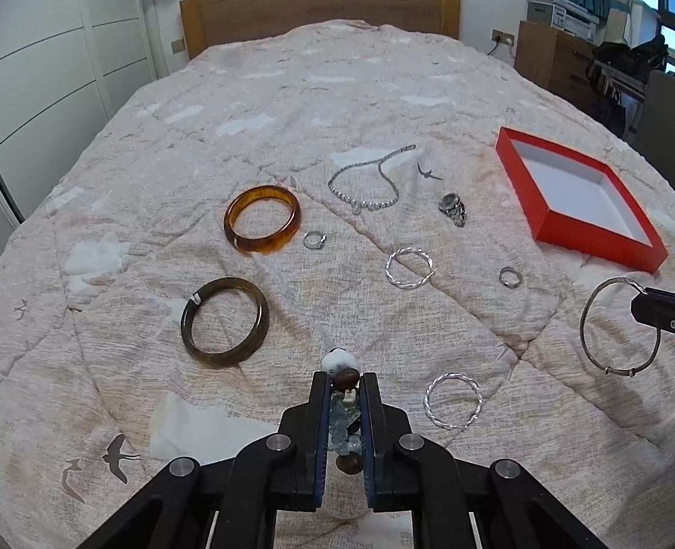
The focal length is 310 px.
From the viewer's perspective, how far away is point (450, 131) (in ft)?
1.43

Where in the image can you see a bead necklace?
[367,184]

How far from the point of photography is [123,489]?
13.8cm

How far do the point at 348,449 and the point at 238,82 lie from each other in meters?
0.93

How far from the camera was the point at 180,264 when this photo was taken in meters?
0.26

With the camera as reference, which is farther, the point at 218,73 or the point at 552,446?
the point at 218,73

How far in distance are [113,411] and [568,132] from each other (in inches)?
34.29

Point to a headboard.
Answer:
[318,4]

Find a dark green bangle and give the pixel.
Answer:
(224, 321)

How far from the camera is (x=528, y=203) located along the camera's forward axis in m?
0.28

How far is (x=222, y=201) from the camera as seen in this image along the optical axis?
0.31 meters

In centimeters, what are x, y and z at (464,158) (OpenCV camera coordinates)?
(16.3, -15.4, 36.5)

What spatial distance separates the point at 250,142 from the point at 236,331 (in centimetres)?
31.1

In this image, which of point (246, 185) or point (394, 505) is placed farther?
point (246, 185)

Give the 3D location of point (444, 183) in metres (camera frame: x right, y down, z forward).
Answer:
(0.119, -0.104, 0.327)

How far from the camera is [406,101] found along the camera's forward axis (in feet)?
1.81

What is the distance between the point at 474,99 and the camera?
613 mm

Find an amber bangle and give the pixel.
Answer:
(262, 218)

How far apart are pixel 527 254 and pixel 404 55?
3.491ft

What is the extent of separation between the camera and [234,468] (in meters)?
0.06

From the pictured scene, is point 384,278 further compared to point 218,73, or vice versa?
point 218,73
